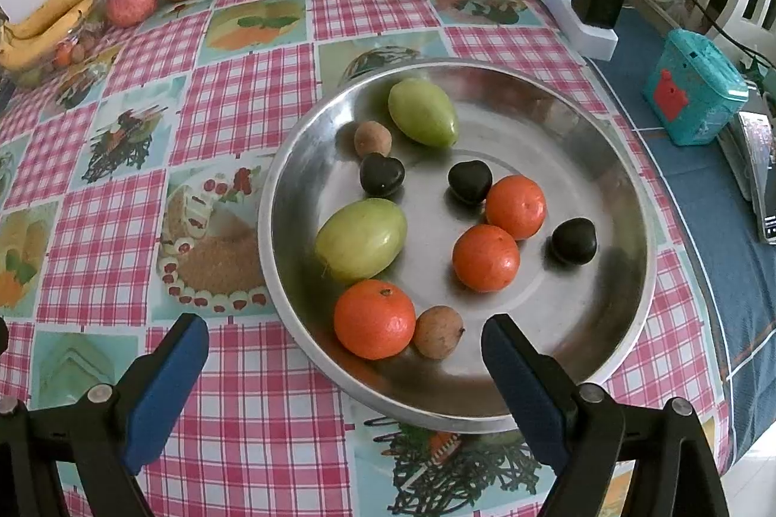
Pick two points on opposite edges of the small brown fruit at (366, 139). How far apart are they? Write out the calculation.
True size ≈ 2.4 cm
Endpoints: (353, 140), (391, 138)
Apparent size = √((391 - 353)² + (140 - 138)²) = 38 px
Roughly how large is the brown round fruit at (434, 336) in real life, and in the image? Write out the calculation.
True size ≈ 2.6 cm
Endpoints: (425, 356), (449, 307)
Apparent size = √((449 - 425)² + (356 - 307)²) = 55 px
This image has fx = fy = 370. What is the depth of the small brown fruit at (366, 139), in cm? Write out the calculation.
Depth = focal length · true size / apparent size = 370 · 2.4 / 38 = 23.4 cm
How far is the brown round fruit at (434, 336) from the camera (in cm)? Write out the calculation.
Depth = focal length · true size / apparent size = 370 · 2.6 / 55 = 17.5 cm
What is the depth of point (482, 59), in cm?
27.3
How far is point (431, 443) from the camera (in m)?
0.150
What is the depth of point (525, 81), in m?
0.215
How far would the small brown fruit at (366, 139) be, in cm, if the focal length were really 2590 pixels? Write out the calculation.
Depth = focal length · true size / apparent size = 2590 · 2.4 / 38 = 163.6 cm
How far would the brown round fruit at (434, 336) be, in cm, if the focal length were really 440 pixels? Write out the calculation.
Depth = focal length · true size / apparent size = 440 · 2.6 / 55 = 20.8 cm
